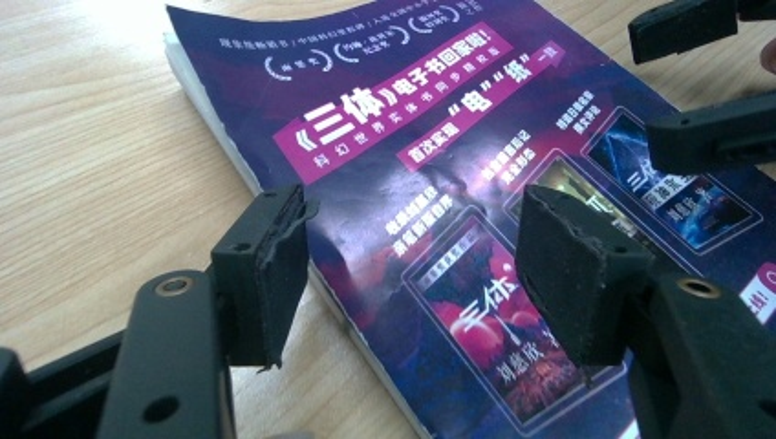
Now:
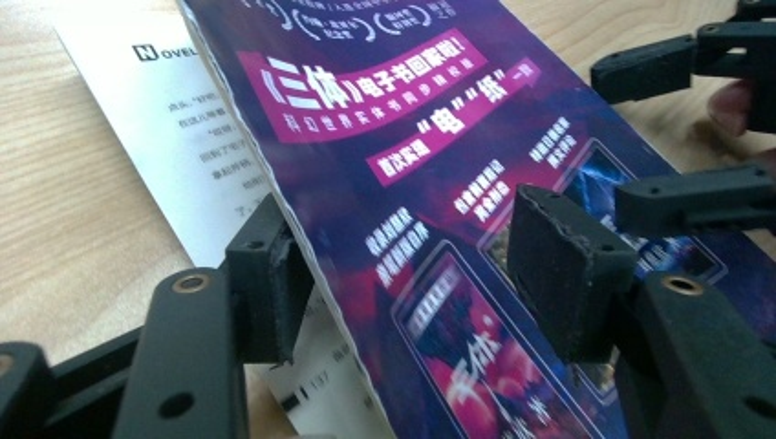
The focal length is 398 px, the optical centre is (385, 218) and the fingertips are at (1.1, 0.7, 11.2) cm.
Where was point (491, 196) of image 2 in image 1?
[517, 162]
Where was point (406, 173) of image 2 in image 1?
[435, 154]
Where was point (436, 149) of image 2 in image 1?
[465, 127]
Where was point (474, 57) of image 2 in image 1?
[501, 45]
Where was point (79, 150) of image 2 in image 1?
[185, 144]
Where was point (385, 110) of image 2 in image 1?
[417, 104]
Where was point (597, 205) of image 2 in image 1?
[624, 164]
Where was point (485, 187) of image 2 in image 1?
[512, 155]
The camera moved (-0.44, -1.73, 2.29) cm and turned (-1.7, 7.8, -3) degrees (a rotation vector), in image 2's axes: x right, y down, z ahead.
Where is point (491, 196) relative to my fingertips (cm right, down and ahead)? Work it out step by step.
Same point in image 1: (517, 162)
Lens distortion: small
With the camera's turn undone = (517, 162) rotated by (1.7, -7.8, 3) degrees = (462, 157)
Shift in y = 157 - 196 = -39 px
Pixels from centre = 157 - 218 = -61 px
Depth = (focal length * move down - pixels from centre * move ahead) / shift = (398 * (-1.73) - (-61) * 2.29) / (-39) = (-688.54 - (-139.69)) / (-39) = -548.85 / (-39) = 14.1 cm
Right of the camera = (x - centre x) * depth / focal length = (491 - 385) * 14.1 / 398 = 3.8 cm
Down from the camera = (y - centre y) * depth / focal length = (196 - 218) * 14.1 / 398 = -0.8 cm
Offset = (right, down, depth) - fingertips = (3.8, -0.8, 14.1) - (1.1, 0.7, 11.2) = (2.7, -1.5, 2.9) cm
Is that point where the fingertips would close? no
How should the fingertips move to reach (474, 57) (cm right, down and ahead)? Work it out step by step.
Same point in image 1: (501, 45)
Lens distortion: small
With the camera's turn undone = (501, 45) rotated by (1.7, -7.8, 3) degrees = (454, 41)
Shift in x = 454 - 474 = -20 px
Pixels from centre = 454 - 385 = 69 px
Depth = (focal length * move right - pixels from centre * move ahead) / shift = (398 * (-0.44) - 69 * 2.29) / (-20) = (-175.12 - 158.01) / (-20) = -333.13 / (-20) = 16.7 cm
Right of the camera = (x - centre x) * depth / focal length = (474 - 385) * 16.7 / 398 = 3.7 cm
Down from the camera = (y - centre y) * depth / focal length = (57 - 218) * 16.7 / 398 = -6.8 cm
Offset = (right, down, depth) - fingertips = (3.7, -6.8, 16.7) - (1.1, 0.7, 11.2) = (2.6, -7.5, 5.5) cm
Is that point where the fingertips would close? no
